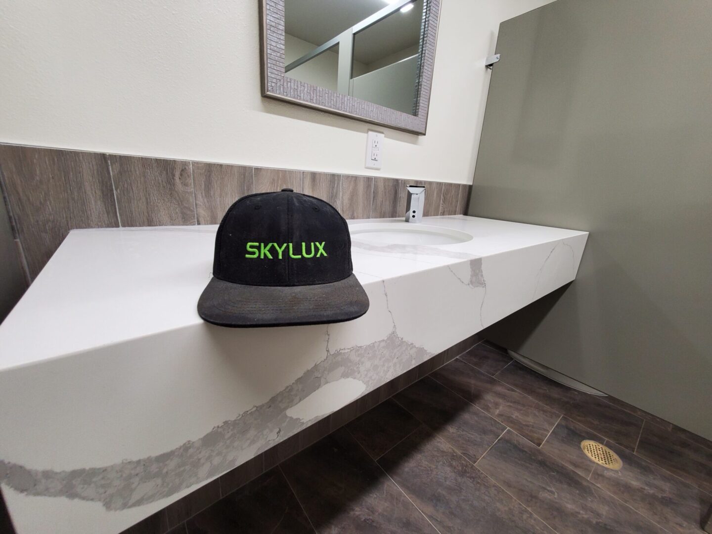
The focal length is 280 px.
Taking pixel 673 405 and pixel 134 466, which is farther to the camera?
pixel 673 405

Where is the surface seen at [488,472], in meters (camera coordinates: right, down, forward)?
(0.43, 0.67, 0.92)

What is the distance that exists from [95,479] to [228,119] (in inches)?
29.3

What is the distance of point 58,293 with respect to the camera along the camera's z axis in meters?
0.32

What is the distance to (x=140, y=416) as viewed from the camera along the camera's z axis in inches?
11.4

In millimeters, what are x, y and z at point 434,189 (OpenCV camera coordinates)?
(358, -351, 1280)

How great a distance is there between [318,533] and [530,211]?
143 centimetres

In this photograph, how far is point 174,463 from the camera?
33 centimetres

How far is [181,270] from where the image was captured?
16.6 inches

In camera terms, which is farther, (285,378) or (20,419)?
(285,378)

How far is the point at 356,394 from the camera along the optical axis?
49 centimetres

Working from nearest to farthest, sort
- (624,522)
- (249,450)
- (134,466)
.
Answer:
1. (134,466)
2. (249,450)
3. (624,522)

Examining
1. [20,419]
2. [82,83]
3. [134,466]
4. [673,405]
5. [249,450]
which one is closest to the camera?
[20,419]

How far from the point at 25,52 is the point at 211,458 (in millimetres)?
769

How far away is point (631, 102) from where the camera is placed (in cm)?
100

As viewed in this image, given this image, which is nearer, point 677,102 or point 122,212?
point 122,212

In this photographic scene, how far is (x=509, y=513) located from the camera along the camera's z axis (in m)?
0.80

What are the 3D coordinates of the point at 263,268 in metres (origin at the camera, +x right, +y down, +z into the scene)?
(-0.12, 0.00, 0.36)

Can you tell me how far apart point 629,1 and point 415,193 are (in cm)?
97

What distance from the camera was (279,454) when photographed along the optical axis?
37.1 inches

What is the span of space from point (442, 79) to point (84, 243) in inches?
50.1

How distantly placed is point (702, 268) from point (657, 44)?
76 cm

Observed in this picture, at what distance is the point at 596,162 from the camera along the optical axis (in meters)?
1.10
